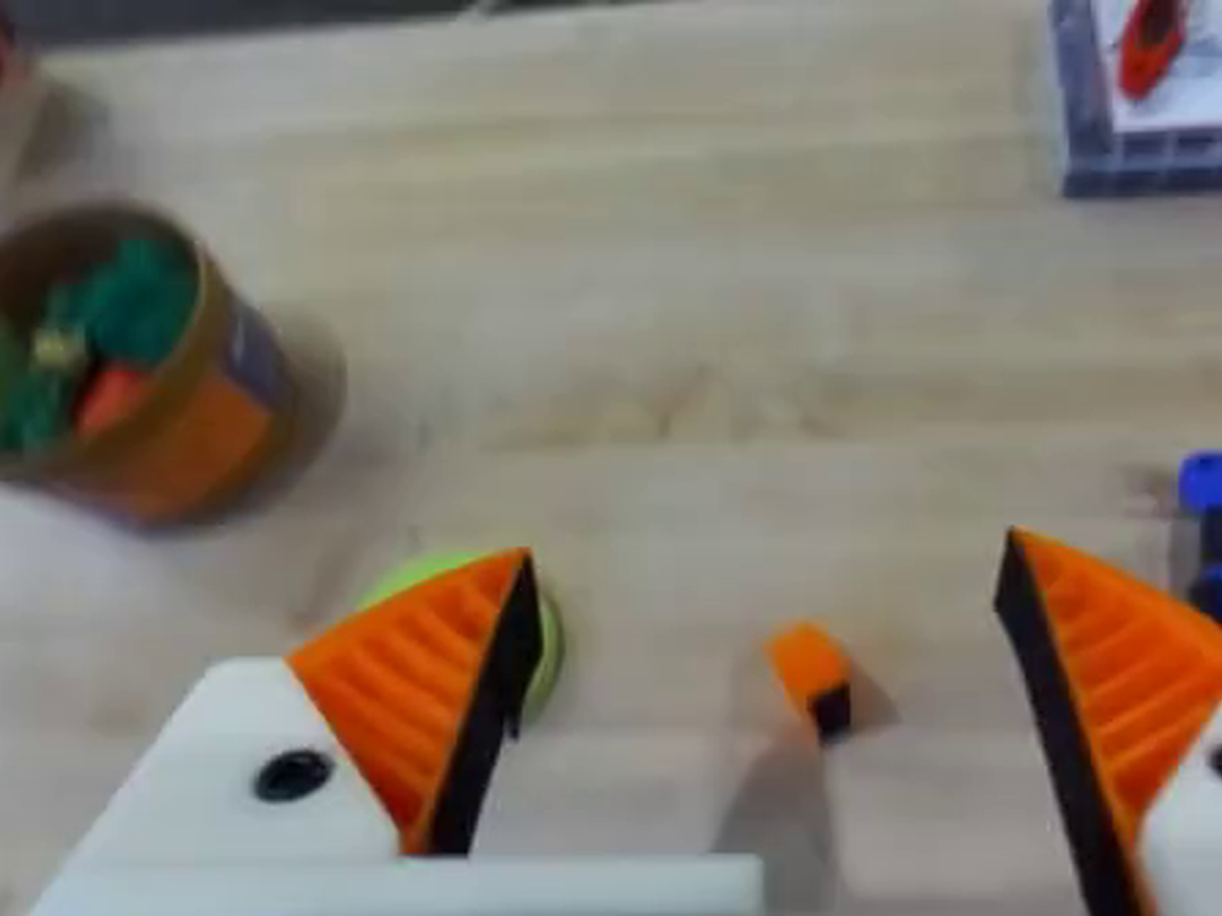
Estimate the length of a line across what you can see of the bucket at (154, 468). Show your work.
Physical span ≈ 12.9 cm
Edges: (60, 492), (146, 213)
Span in the image = √((146 − 60)² + (492 − 213)²) = 292 px
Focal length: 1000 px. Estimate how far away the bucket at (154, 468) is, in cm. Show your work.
Distance = focal length × physical span / span in the image = 1000 × 12.9 / 292 = 44.2 cm
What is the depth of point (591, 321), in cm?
50.3
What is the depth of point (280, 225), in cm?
55.8
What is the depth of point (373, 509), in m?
0.472
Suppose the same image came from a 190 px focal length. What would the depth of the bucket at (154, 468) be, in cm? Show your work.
Distance = focal length × physical span / span in the image = 190 × 12.9 / 292 = 8.4 cm
